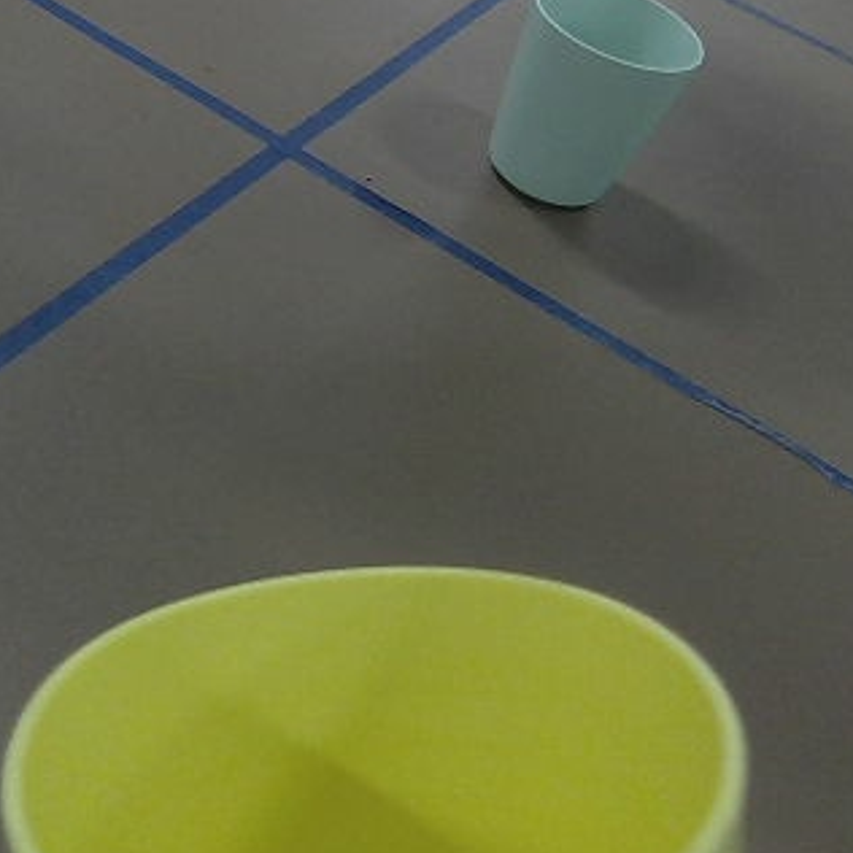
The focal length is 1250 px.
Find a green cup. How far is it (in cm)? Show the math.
Location: (633, 36)
Edge pixels: (512, 70), (661, 119)
Span in pixels = √((661 − 512)² + (119 − 70)²) = 157 px
Physical span ≈ 6.6 cm
Depth = focal length × physical span / span in pixels = 1250 × 6.6 / 157 = 52.5 cm
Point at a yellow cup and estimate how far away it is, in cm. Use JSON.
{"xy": [408, 724], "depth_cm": 16.1}
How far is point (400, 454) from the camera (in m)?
0.42
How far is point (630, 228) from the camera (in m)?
0.57
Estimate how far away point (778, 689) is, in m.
0.39
